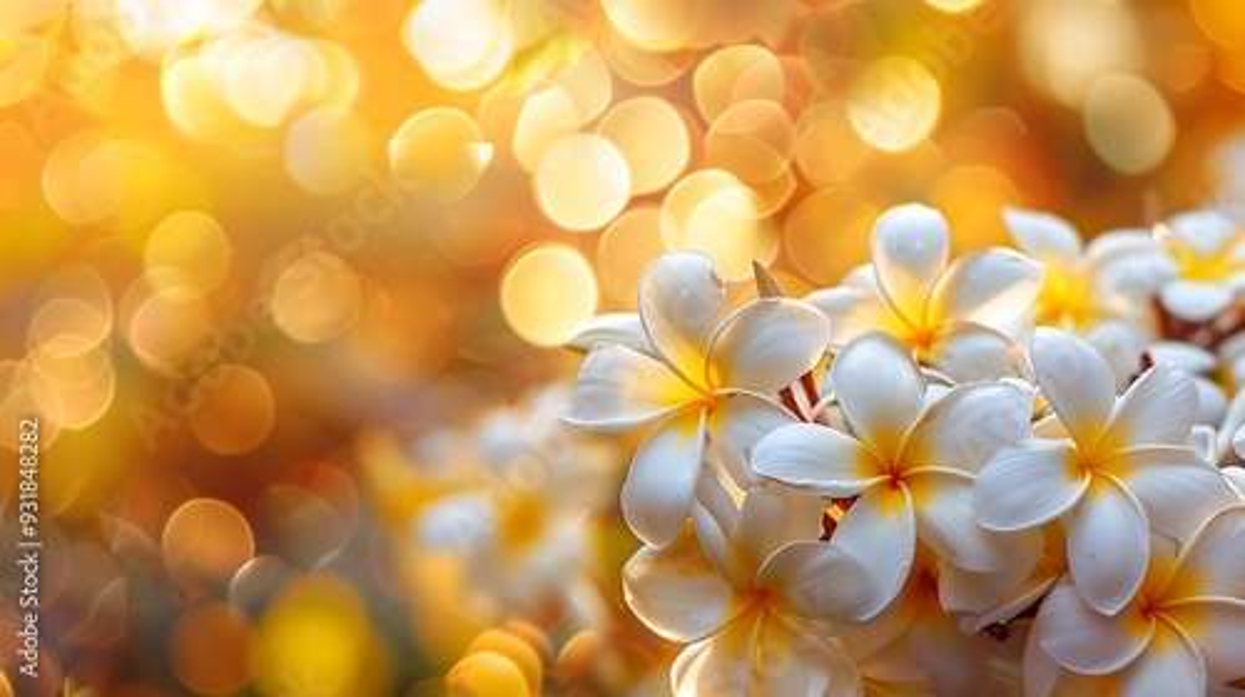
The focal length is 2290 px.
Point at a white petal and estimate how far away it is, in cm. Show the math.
Pixel: (663, 479)
Opposite edges: (643, 538), (688, 411)
Size in pixels = √((688 − 643)² + (538 − 411)²) = 135 px
Physical size ≈ 3.2 cm
Depth = focal length × physical size ÷ size in pixels = 2290 × 3.2 ÷ 135 = 54.3 cm
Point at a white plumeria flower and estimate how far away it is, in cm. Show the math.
Pixel: (693, 384)
Opposite edges: (623, 514), (758, 299)
Size in pixels = √((758 − 623)² + (514 − 299)²) = 254 px
Physical size ≈ 6.1 cm
Depth = focal length × physical size ÷ size in pixels = 2290 × 6.1 ÷ 254 = 55.0 cm
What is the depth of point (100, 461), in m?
0.794
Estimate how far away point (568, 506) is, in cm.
71.5
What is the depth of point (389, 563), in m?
0.794
